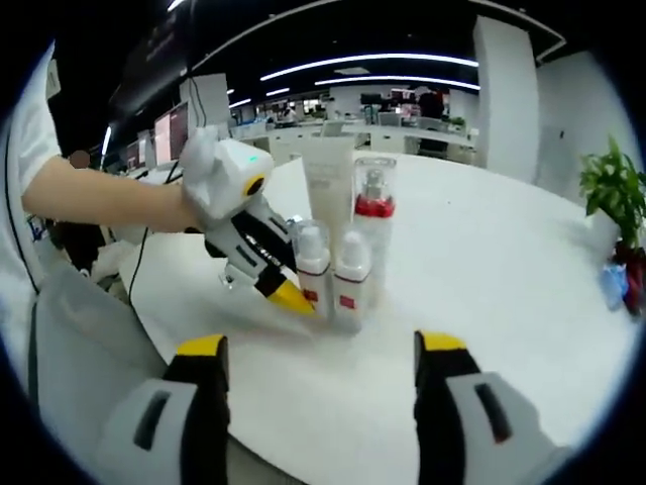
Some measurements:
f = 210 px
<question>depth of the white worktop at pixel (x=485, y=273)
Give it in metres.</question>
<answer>Close to 0.258 m.</answer>
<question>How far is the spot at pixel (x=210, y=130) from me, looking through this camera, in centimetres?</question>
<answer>Roughly 13.8 cm from the viewpoint.</answer>
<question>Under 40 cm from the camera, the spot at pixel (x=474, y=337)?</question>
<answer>Yep</answer>
